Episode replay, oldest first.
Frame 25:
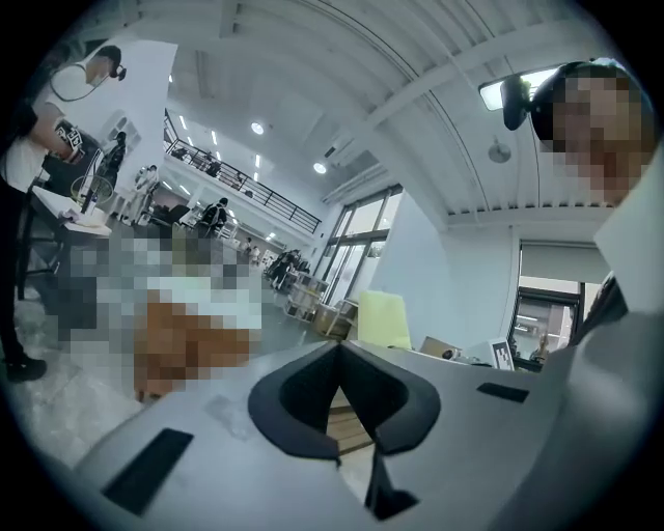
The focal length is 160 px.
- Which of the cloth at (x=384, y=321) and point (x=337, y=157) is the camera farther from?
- point (x=337, y=157)
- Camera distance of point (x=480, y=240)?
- 172 centimetres
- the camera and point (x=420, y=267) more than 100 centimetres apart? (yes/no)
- yes
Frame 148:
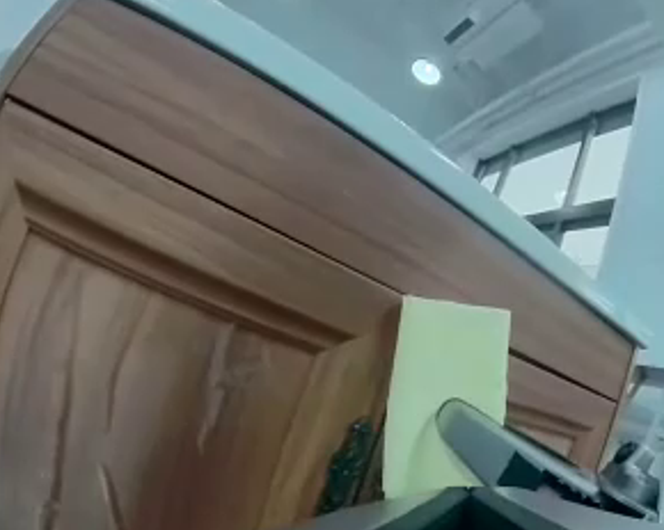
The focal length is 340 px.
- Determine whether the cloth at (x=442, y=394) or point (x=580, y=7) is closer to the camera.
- the cloth at (x=442, y=394)
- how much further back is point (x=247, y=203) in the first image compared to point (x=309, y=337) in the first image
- 280 centimetres
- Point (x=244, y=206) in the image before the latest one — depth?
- 513 centimetres
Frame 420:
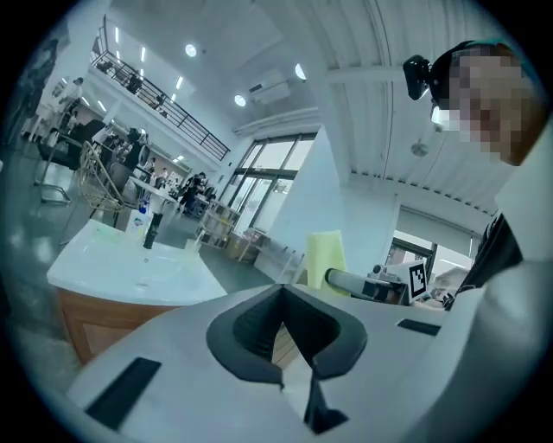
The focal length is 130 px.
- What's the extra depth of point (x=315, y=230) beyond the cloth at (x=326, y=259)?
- 232 centimetres
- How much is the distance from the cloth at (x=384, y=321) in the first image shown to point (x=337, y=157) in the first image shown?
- 578 centimetres
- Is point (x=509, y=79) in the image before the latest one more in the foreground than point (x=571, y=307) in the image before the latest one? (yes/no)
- no
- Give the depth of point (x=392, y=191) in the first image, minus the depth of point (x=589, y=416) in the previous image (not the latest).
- 404 centimetres
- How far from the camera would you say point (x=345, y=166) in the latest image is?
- 202 centimetres
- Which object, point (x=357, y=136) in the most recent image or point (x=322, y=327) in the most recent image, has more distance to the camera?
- point (x=357, y=136) in the most recent image
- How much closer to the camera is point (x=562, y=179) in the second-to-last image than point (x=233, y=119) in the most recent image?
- 110 centimetres
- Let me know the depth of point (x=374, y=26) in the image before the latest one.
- 501 centimetres
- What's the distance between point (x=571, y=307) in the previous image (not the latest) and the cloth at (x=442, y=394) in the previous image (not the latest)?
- 16 centimetres
